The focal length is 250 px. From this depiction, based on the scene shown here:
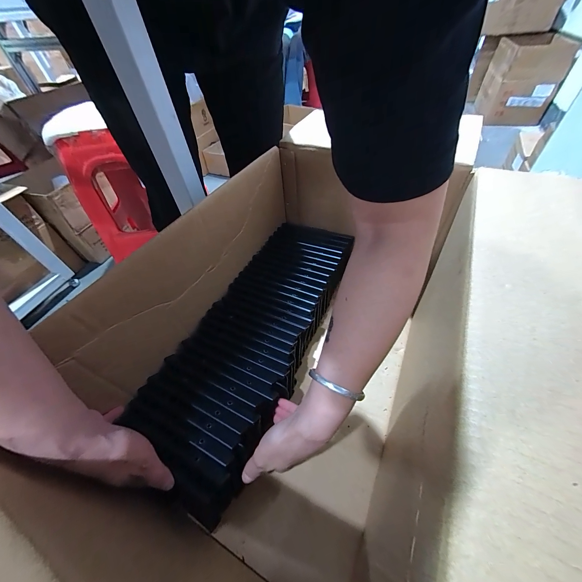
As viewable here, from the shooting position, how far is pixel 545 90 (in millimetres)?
1497

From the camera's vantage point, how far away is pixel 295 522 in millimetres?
309

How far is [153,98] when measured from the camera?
13.13 inches

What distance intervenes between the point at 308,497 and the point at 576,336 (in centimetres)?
33.0

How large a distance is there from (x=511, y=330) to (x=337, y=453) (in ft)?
0.893

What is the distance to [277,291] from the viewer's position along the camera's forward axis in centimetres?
46.8

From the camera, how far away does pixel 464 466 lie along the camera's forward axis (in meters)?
0.136

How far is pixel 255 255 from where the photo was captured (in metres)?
0.533

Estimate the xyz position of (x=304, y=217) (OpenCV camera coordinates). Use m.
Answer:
(0.030, -0.165, 0.561)

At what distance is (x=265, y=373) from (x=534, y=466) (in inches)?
11.18

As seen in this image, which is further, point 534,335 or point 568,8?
point 568,8

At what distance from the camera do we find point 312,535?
301mm

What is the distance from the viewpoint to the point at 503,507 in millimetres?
121

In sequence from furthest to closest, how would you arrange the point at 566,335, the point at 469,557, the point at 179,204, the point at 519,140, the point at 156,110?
1. the point at 519,140
2. the point at 179,204
3. the point at 156,110
4. the point at 566,335
5. the point at 469,557

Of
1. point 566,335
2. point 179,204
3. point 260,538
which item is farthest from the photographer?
point 179,204

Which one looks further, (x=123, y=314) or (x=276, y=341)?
(x=276, y=341)

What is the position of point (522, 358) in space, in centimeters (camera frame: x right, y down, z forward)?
(16.0, 4.7, 17.2)

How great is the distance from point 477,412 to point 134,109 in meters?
0.502

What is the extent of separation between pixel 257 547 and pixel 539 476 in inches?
12.37

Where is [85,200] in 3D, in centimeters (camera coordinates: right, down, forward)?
(-65.3, -29.0, 79.5)

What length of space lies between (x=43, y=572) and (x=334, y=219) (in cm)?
55.0

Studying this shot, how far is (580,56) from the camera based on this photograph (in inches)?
54.51
